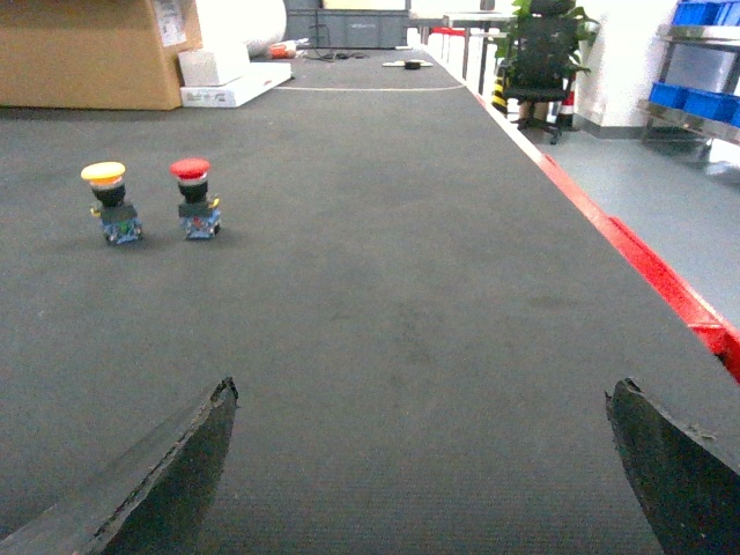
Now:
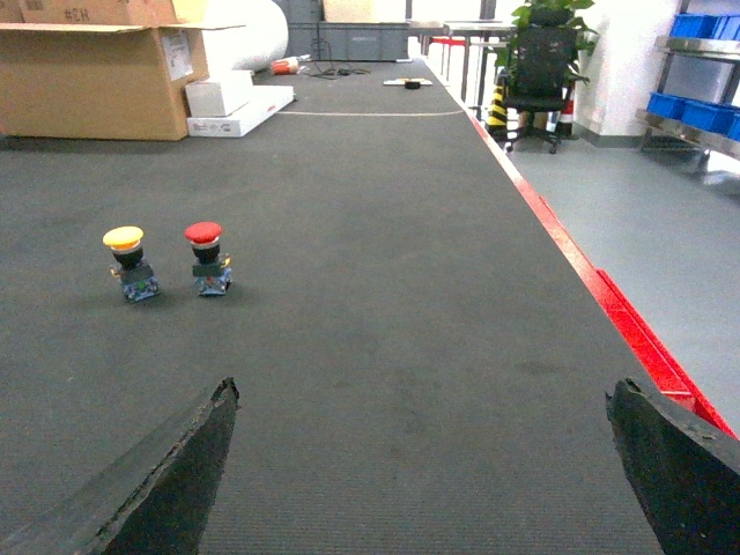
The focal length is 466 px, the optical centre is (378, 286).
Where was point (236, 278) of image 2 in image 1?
[226, 223]
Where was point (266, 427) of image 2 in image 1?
[254, 356]
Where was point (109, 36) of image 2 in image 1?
out of view
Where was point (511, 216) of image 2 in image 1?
[517, 173]
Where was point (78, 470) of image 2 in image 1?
[42, 397]
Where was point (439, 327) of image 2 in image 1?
[444, 267]
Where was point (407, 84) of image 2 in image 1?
[407, 65]
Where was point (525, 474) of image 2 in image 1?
[542, 401]
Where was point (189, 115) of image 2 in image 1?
[182, 84]
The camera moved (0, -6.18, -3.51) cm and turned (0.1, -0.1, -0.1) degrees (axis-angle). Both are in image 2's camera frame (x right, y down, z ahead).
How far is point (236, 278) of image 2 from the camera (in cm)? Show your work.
Match in image 1: (226, 223)
Lens distortion: small
Corrected for the turn = (226, 223) rotated by (-0.1, 0.1, 0.1) degrees = (227, 224)
Disparity in y = 224 - 278 = -54 px
Pixels from centre = 224 - 286 = -62 px
Depth = (focal length * move down - pixels from centre * move ahead) / disparity = (466 * (-6.18) - (-62) * (-3.51)) / (-54) = (-2879.88 - 217.62) / (-54) = -3097.5 / (-54) = 57.4 cm
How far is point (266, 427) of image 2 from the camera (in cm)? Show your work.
Match in image 1: (254, 356)
Lens distortion: small
Corrected for the turn = (254, 356) rotated by (-0.1, 0.1, 0.1) degrees = (255, 357)
Disparity in y = 357 - 427 = -70 px
Pixels from centre = 357 - 286 = 71 px
Depth = (focal length * move down - pixels from centre * move ahead) / disparity = (466 * (-6.18) - 71 * (-3.51)) / (-70) = (-2879.88 - (-249.21)) / (-70) = -2630.67 / (-70) = 37.6 cm
